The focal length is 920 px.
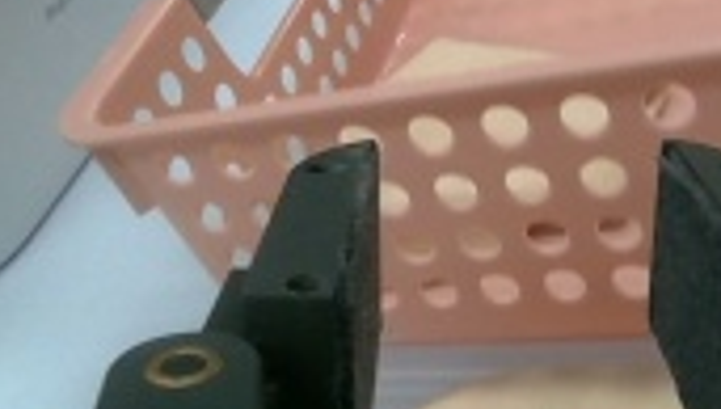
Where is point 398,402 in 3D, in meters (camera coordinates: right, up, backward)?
(0.010, -0.047, -0.220)

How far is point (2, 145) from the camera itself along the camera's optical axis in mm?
323

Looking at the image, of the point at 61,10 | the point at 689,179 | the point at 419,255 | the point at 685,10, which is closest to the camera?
the point at 689,179

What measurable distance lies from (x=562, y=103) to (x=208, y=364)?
10.3cm

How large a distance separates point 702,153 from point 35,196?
284mm

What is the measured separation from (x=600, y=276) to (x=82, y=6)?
0.249 m

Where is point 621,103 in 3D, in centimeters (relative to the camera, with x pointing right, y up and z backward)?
(4.6, 1.8, -15.5)

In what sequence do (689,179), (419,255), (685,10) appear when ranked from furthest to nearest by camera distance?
(685,10)
(419,255)
(689,179)

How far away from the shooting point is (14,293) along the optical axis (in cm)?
31.7

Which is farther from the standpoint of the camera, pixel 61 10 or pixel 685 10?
pixel 61 10

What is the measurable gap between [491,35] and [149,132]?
0.168m

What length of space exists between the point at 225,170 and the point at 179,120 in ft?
0.045

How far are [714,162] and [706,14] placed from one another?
0.697ft

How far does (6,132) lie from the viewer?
32.6 centimetres

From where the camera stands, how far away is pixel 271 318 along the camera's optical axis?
0.077m

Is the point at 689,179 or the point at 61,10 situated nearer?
the point at 689,179

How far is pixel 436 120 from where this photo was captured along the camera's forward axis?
0.168 metres

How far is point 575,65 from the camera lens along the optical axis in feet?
0.500

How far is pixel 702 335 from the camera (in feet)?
0.290

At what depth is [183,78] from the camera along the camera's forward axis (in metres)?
0.236

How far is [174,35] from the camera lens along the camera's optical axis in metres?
0.237

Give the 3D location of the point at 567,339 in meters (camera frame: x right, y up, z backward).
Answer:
(0.048, -0.031, -0.208)
